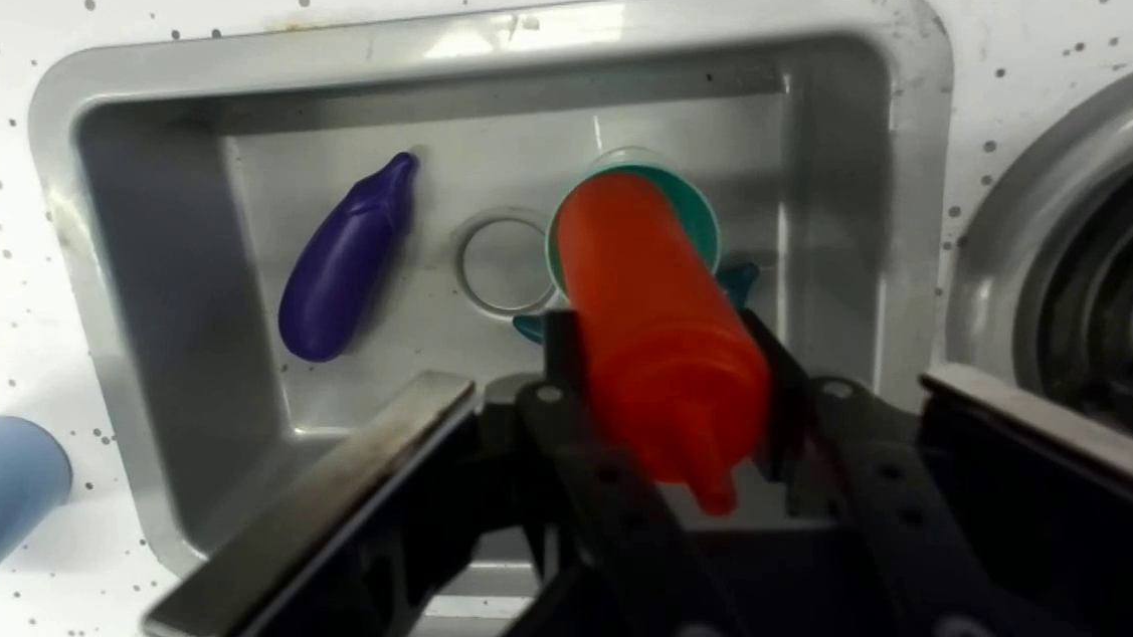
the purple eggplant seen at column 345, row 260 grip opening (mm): 30
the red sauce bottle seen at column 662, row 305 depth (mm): 144
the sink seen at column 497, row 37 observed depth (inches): 7.5
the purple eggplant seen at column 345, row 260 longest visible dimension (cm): 8.8
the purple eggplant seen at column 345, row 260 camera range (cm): 27.6
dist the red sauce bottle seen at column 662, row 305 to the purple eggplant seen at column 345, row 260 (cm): 16.3
